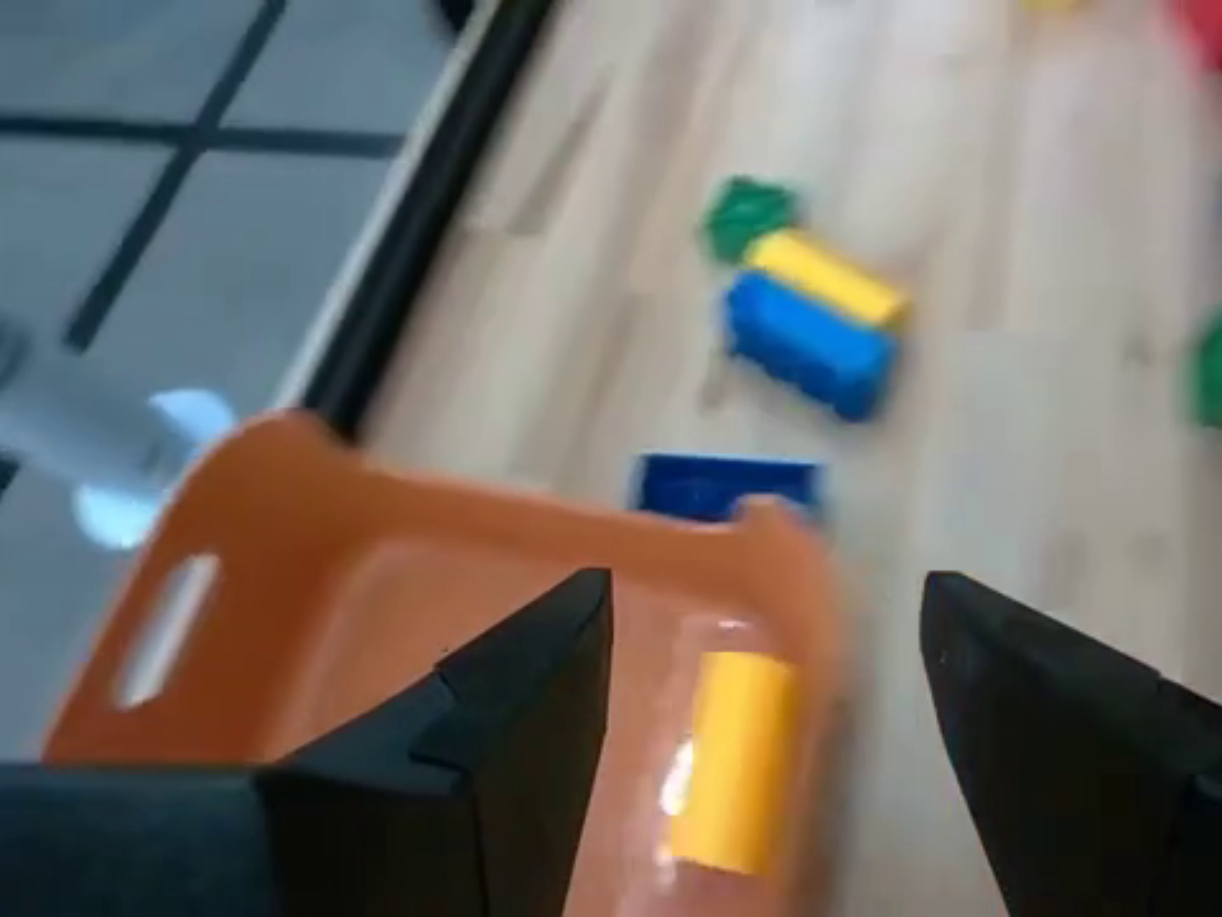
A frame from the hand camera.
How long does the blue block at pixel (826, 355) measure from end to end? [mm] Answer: 65 mm
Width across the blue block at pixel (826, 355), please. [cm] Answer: 3.1 cm
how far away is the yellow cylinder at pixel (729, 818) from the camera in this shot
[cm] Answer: 23.1 cm
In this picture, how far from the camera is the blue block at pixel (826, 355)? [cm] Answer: 29.0 cm
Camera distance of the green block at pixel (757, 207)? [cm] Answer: 33.7 cm
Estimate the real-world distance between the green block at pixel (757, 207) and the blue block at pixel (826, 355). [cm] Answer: 8.4 cm
